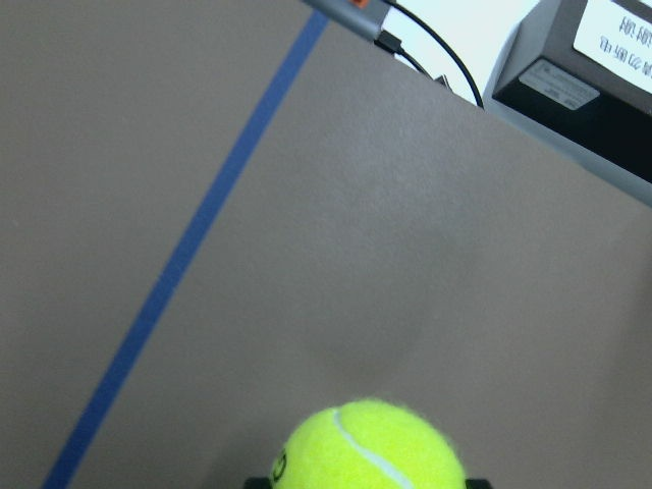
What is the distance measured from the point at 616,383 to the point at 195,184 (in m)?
0.29

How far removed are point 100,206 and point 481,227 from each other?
23.4cm

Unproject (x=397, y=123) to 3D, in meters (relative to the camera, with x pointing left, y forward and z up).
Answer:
(-0.046, 0.304, 0.077)

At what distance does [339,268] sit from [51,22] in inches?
9.37

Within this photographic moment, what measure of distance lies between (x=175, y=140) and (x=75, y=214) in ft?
0.24

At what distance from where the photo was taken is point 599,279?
0.979 feet

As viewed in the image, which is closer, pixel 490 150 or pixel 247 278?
pixel 247 278

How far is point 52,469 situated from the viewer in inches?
10.05

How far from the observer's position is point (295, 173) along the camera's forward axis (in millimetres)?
292

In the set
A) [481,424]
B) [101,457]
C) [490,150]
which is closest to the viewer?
[101,457]

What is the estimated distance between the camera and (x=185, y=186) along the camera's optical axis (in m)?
0.28

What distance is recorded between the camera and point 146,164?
0.29m

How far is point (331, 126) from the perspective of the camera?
298mm

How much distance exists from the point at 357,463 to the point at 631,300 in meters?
0.25

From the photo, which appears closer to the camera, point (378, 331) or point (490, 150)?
point (378, 331)

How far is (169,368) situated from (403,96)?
222 mm

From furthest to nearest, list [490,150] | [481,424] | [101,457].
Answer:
[490,150] > [481,424] > [101,457]

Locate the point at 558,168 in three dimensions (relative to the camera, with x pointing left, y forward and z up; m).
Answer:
(-0.153, 0.309, 0.049)

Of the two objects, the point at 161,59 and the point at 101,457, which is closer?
the point at 101,457

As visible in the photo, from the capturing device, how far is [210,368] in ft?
0.89

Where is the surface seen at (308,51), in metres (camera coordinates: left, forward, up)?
(0.012, 0.305, 0.124)

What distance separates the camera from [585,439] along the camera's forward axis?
0.28m

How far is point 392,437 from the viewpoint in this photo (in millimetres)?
132
